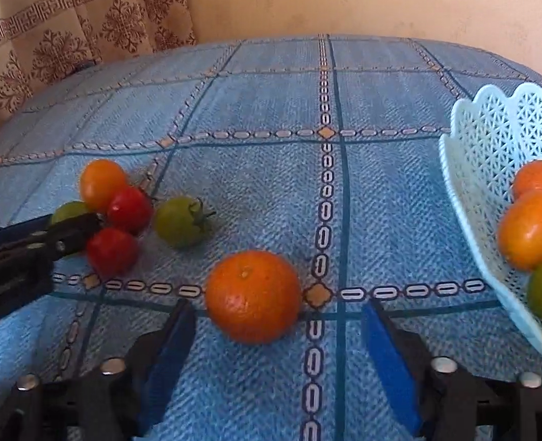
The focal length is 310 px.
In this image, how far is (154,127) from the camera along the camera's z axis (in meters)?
0.259

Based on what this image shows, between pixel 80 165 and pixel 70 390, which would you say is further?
pixel 80 165

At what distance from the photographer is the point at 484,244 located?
0.365 ft

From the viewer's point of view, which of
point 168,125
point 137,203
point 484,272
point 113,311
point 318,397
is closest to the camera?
point 484,272

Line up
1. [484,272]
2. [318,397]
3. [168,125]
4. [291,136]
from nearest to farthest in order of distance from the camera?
[484,272]
[318,397]
[291,136]
[168,125]

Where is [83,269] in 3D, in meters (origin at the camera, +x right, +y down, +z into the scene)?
(-0.114, 0.029, 0.165)

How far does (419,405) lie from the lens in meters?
0.061

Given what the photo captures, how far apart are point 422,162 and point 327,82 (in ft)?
0.454

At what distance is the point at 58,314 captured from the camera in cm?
14.6

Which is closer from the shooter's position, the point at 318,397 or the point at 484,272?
the point at 484,272

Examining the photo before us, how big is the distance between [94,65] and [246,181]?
541mm

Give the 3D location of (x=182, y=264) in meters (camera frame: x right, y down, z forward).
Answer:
(-0.047, 0.023, 0.162)

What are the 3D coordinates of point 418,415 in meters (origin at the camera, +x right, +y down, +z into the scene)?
(0.036, 0.047, 0.059)

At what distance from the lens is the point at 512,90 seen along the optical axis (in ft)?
0.782

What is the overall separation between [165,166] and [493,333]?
229mm

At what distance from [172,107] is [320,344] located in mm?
252

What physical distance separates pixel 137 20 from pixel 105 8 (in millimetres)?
90

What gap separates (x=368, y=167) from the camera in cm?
19.2

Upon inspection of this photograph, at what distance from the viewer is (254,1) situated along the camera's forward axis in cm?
84.1

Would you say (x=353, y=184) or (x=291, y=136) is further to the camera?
(x=291, y=136)

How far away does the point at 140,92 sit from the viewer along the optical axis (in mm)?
314

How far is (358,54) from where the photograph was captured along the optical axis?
0.331 metres

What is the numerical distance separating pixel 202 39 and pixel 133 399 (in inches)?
45.48
